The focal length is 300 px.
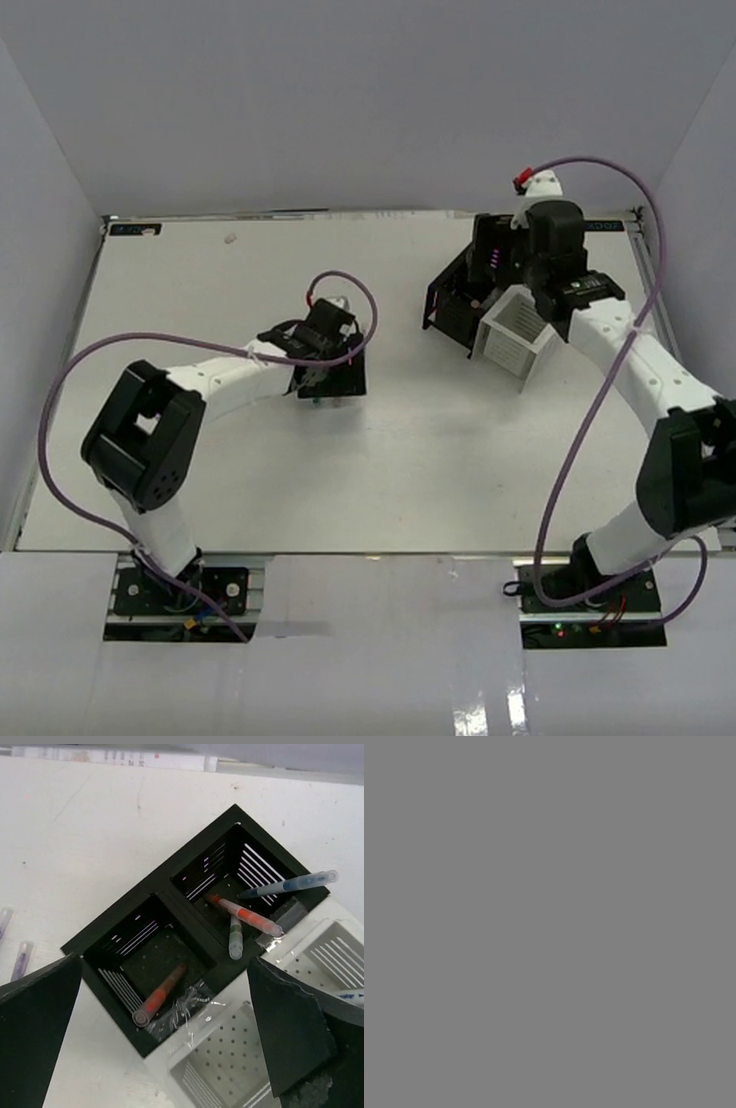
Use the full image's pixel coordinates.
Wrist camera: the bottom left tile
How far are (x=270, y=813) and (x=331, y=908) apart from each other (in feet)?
0.69

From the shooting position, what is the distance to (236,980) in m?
0.22

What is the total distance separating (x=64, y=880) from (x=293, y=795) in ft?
1.06

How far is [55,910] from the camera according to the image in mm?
380

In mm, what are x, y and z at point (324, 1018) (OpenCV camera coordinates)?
(37, 24, 78)

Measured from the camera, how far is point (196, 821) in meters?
0.40

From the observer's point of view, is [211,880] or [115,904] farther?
[211,880]

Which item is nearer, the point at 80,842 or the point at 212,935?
the point at 212,935

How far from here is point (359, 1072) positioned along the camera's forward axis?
63 millimetres

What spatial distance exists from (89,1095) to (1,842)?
0.35m

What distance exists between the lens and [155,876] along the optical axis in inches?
9.46

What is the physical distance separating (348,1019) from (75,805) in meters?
0.44

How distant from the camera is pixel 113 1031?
0.34 m

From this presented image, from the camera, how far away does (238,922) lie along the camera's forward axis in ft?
0.80

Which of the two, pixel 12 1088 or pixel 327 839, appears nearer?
pixel 12 1088

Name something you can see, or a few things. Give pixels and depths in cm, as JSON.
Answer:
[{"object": "red-and-white pen", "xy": [244, 914], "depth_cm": 23.4}, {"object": "pale pen", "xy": [235, 937], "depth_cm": 21.1}, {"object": "blue pen", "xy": [290, 886], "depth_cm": 23.0}]

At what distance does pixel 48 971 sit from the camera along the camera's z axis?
0.382ft

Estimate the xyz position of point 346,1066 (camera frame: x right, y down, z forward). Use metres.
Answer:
(0.037, 0.032, 0.066)
